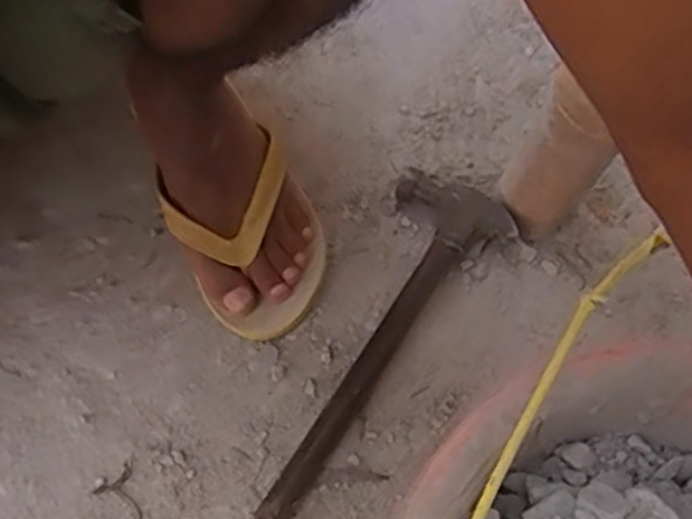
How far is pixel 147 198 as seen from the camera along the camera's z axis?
606mm

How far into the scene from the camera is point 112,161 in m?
0.622

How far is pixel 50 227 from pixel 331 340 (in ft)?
0.759

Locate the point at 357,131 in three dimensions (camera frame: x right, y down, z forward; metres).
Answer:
(0.011, -0.099, 0.635)

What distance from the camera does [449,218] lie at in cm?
57.7

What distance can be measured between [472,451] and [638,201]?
360 millimetres

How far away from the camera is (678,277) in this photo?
58.1 cm

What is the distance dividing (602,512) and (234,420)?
0.282 m

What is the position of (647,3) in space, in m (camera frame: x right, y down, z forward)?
(0.072, -0.059, 0.189)

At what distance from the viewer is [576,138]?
0.474m

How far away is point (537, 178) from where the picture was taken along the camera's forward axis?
0.530 metres

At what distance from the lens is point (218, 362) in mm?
553

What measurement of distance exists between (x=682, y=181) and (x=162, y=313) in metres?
0.426

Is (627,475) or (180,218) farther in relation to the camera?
(180,218)

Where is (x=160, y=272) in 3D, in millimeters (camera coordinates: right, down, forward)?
(-140, 13, 583)

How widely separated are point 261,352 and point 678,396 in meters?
0.297

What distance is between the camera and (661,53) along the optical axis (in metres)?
0.195

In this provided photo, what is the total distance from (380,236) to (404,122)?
0.345 ft

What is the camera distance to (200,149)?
0.559 meters
